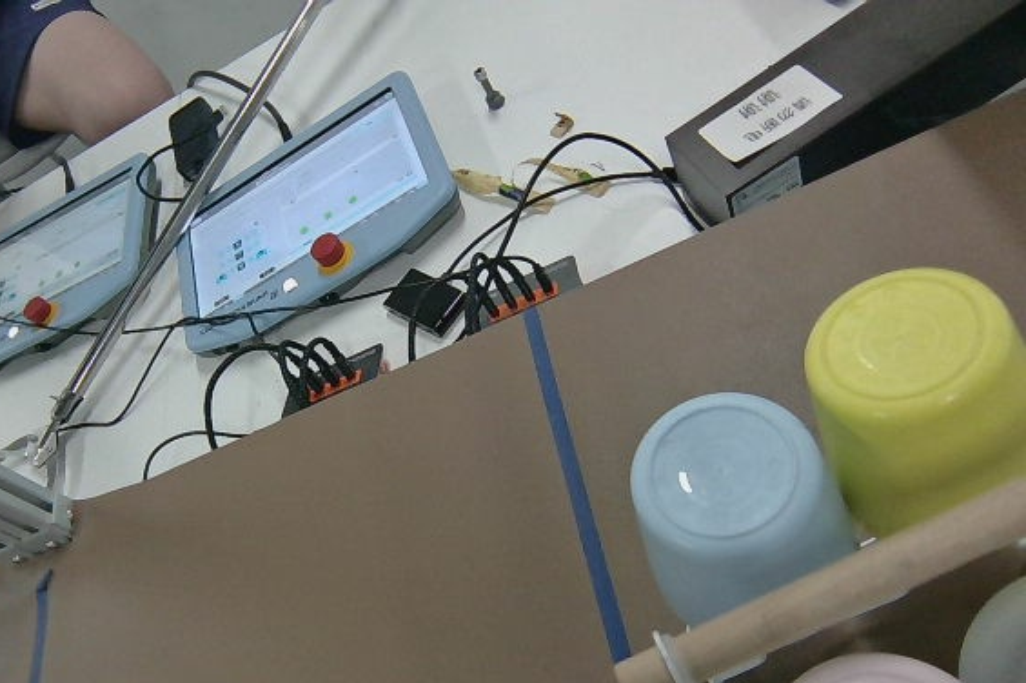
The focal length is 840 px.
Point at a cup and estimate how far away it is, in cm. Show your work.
Pixel: (741, 513)
Opposite edges: (643, 535), (820, 455)
Size in the image = sqrt((820 - 643)^2 + (535 - 455)^2) = 194 px
Real size ≈ 5.7 cm
Distance = focal length * real size / size in the image = 840 * 5.7 / 194 = 24.7 cm
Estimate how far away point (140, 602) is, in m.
0.566
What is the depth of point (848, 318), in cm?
26.6
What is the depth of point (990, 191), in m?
0.432
